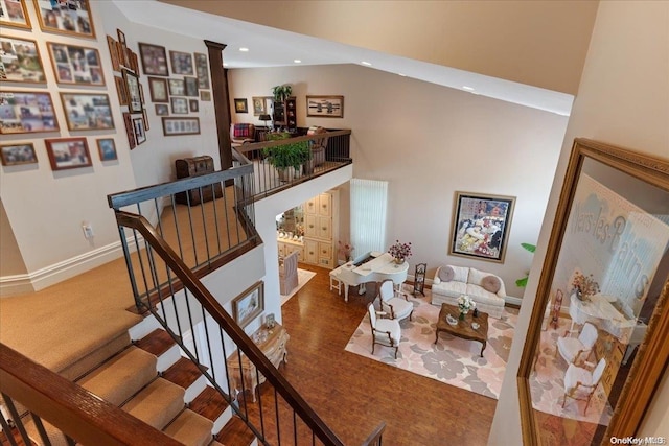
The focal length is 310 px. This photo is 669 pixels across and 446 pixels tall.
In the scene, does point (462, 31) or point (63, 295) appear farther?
point (63, 295)

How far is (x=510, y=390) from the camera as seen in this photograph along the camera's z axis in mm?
1943

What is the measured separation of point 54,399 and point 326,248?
7979 mm

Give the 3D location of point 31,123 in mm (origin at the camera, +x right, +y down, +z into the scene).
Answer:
(-2400, -788, 2488)

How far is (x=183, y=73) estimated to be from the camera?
4.71 meters

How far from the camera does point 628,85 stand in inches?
41.9

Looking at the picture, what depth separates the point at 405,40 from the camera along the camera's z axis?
2041 mm

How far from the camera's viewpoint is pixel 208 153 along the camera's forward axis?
534cm

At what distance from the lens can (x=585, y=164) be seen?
4.30 ft

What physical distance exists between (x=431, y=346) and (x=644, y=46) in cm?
574

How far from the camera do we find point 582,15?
153cm

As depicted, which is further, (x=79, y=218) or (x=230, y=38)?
(x=230, y=38)

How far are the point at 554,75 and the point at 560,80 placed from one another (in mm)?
41

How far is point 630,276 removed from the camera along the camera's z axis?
0.93 metres

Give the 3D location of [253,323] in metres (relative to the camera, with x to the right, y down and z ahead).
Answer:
(-1.18, 1.46, 4.57)

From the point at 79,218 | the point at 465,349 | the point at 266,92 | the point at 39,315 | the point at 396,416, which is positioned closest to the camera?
the point at 39,315

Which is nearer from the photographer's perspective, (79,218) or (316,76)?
(79,218)

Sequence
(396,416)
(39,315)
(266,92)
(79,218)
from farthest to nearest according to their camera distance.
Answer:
(266,92), (396,416), (79,218), (39,315)

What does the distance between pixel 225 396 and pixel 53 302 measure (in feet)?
5.37

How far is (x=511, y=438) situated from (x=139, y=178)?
4583mm

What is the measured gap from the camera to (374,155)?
769 cm

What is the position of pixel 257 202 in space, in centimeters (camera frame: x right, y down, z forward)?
(-108, -29, 440)

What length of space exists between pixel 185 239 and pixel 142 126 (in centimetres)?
162
